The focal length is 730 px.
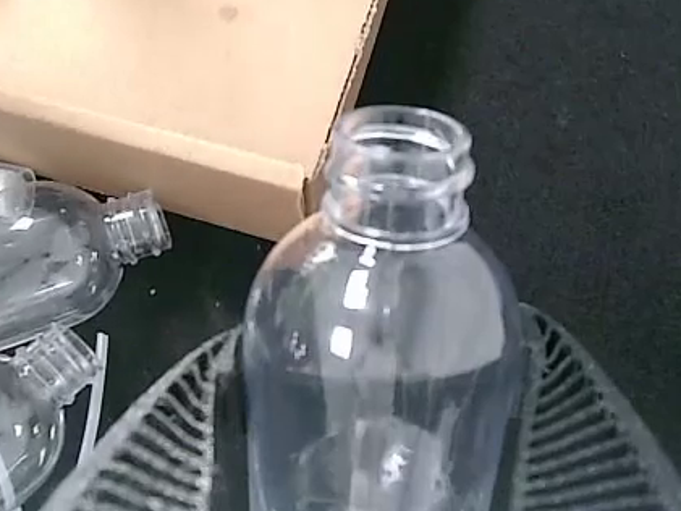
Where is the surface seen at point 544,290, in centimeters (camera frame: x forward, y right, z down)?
(22.9, 6.4, 1.1)

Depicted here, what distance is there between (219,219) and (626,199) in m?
0.13

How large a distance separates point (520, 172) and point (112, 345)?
0.14 meters

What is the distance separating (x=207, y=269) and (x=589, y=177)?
128 millimetres

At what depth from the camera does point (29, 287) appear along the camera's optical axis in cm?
21.3

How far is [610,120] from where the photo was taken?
0.813 feet

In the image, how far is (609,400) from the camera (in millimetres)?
101

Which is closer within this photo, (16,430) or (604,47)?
(16,430)

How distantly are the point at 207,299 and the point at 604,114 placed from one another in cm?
14.7

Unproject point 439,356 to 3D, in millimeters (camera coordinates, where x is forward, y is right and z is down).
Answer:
(109, 15, 15)

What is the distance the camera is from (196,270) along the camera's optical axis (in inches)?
9.15

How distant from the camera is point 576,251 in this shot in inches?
9.17

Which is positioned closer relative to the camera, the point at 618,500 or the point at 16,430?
the point at 618,500

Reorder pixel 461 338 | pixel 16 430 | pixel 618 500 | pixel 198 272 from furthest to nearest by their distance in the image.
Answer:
pixel 198 272
pixel 16 430
pixel 461 338
pixel 618 500

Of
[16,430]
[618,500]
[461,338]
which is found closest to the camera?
[618,500]

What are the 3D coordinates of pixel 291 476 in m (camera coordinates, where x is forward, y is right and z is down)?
(0.118, -0.008, 0.035)

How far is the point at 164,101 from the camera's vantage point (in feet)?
0.83

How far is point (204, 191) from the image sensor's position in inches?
8.05

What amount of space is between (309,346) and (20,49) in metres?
0.20

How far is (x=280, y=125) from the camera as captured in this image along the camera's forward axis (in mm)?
248

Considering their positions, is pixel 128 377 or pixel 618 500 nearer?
pixel 618 500

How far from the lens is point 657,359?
0.726 ft

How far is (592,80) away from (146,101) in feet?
0.51
